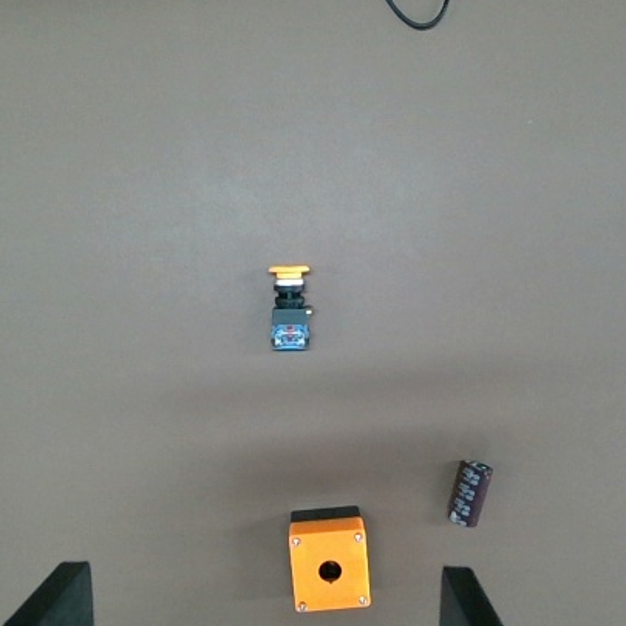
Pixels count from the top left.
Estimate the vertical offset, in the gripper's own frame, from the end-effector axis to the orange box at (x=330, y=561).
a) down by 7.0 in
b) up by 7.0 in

a)

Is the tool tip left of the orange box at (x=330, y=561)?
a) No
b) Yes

b)

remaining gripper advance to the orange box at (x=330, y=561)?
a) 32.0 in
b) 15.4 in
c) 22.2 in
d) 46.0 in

b)

